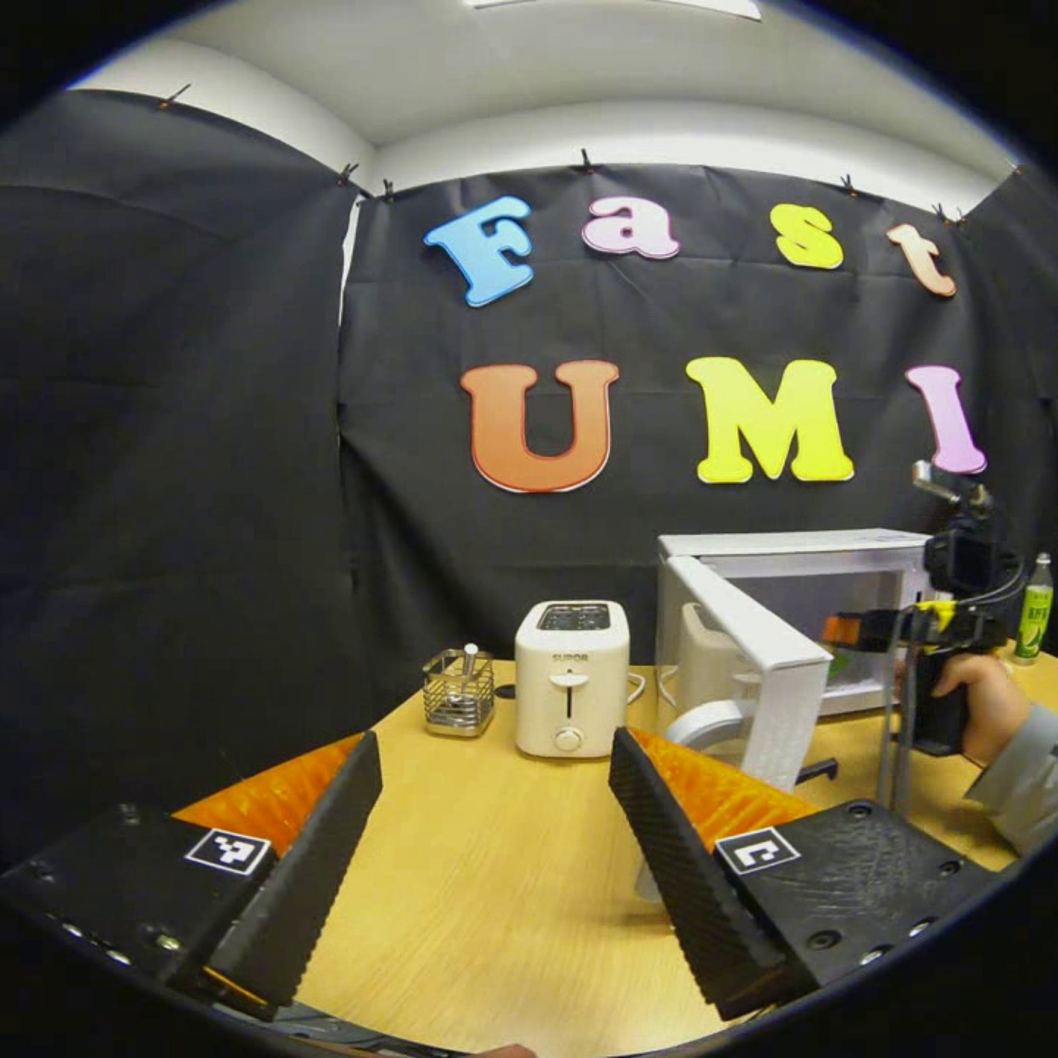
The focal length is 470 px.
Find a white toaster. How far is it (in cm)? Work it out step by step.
Location: (575, 629)
Edge pixels: (516, 679), (628, 679)
Size in the image = 628 - 516 = 112 px
Actual size ≈ 11.1 cm
Depth = focal length · actual size / size in the image = 470 · 11.1 / 112 = 46.6 cm
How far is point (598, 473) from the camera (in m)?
0.861
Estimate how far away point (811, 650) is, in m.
0.149
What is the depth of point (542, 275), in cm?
87.5
